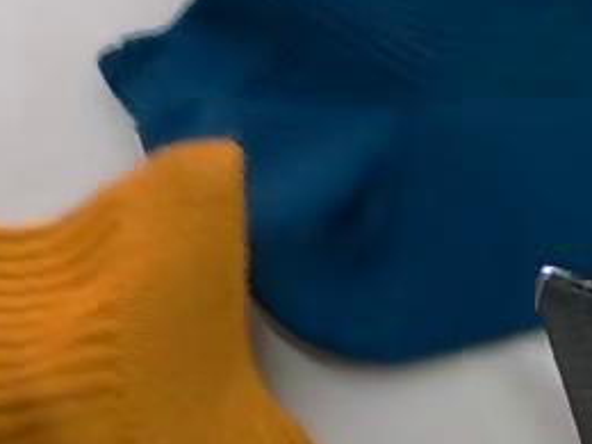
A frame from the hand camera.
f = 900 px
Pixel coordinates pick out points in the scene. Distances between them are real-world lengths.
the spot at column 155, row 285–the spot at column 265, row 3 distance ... 6.5cm
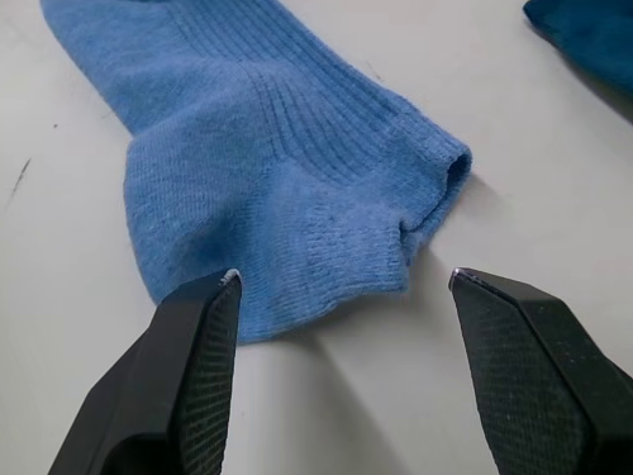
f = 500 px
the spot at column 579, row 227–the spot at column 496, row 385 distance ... 6.0cm
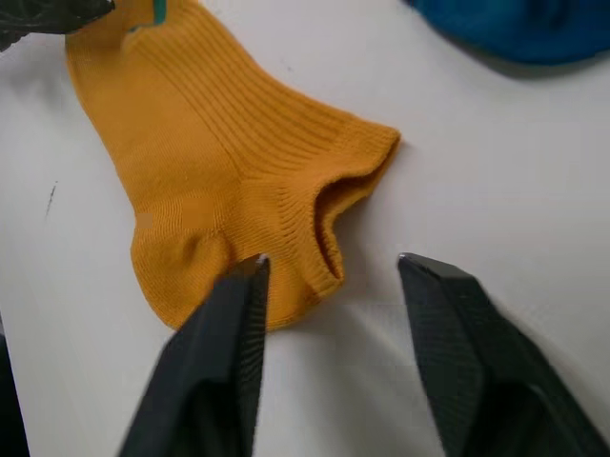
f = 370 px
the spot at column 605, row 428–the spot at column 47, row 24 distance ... 27.3cm
